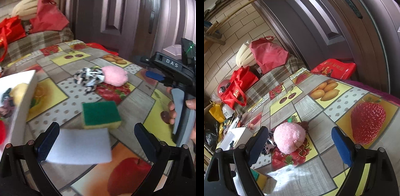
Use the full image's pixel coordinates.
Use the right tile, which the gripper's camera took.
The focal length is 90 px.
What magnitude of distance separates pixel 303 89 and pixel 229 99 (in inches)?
27.77

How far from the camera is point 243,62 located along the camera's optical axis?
67.2 cm

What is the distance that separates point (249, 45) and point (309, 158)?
818 mm

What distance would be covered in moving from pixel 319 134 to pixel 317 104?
9.1 cm

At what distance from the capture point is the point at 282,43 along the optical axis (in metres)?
0.795

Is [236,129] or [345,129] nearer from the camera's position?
[345,129]

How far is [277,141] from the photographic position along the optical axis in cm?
15.6

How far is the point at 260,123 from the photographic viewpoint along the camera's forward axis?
345mm

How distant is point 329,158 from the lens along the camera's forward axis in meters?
0.116

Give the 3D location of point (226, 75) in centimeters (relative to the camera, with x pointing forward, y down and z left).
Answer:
(83.7, -28.3, 92.5)

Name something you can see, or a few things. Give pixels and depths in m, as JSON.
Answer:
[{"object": "round pink plush toy", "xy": [289, 139], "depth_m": 0.146}]

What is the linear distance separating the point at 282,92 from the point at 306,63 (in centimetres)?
38.3

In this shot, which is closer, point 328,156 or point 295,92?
point 328,156

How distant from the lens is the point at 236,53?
805mm

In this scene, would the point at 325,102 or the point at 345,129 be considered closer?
the point at 345,129

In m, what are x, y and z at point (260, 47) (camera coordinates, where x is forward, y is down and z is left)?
(0.612, -0.405, 0.329)

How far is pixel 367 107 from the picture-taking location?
5.45 inches

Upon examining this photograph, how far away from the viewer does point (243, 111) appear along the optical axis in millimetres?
730
